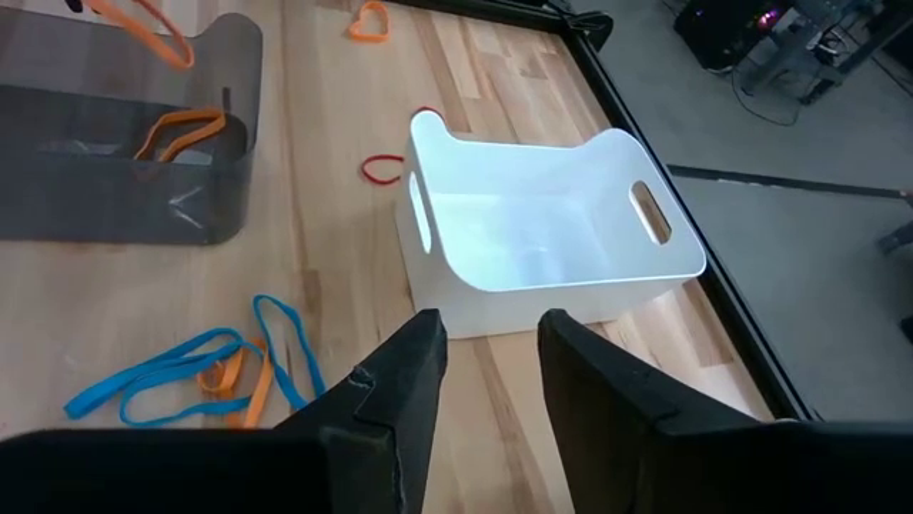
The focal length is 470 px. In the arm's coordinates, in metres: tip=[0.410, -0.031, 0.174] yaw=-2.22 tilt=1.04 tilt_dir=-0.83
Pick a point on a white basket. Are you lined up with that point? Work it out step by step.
White basket: pixel (549, 243)
Going straight down, the gripper lands at: (375, 486)
Error right in the picture: about 0.124 m
Error up in the picture: about 0.191 m
Picture right, in the arm's axes = (cos(yaw), sin(yaw)) = (cos(-2.22), sin(-2.22)) = (-0.605, -0.797)
Picture up, in the arm's axes = (-sin(yaw), cos(yaw)) = (0.797, -0.605)
Move = error right * picture right + error up * picture up = 0.124 * (-0.605, -0.797) + 0.191 * (0.797, -0.605) = (0.077, -0.214) m
New position = tip + move = (0.410, -0.031) + (0.077, -0.214) = (0.487, -0.245) m
Length of the move = sqrt(0.077^2 + (-0.214)^2) = 0.227 m
Lined up (within 0.02 m)? 0.227 >= 0.02, so no
